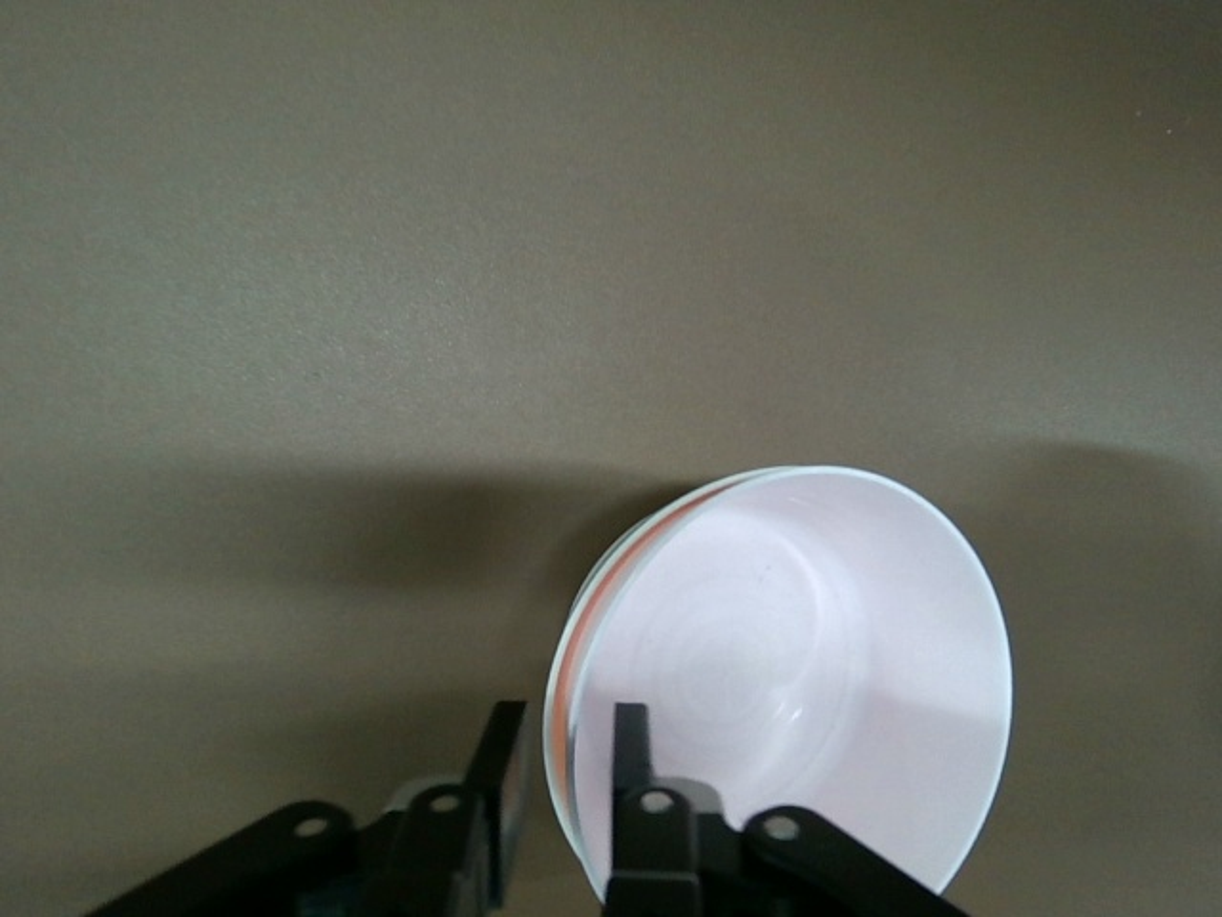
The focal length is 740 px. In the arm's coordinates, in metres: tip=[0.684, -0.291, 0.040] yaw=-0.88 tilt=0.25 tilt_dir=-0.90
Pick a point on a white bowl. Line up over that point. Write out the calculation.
White bowl: pixel (799, 619)
Where the gripper would land: (568, 742)
Error right in the image ≈ 0.074 m
Error up in the image ≈ 0.011 m
Image right, in the arm's axes = (cos(yaw), sin(yaw)) = (cos(-0.88), sin(-0.88)) = (0.637, -0.771)
Image up, in the arm's axes = (-sin(yaw), cos(yaw)) = (0.771, 0.637)
Move = error right * image right + error up * image up = 0.074 * (0.637, -0.771) + 0.011 * (0.771, 0.637) = (0.056, -0.050) m
Goal = tip + move = (0.684, -0.291) + (0.056, -0.050) = (0.740, -0.341) m
Distance to move = sqrt(0.056^2 + (-0.050)^2) = 0.075 m
Lined up already (within 0.02 m)? 0.075 >= 0.02, so no
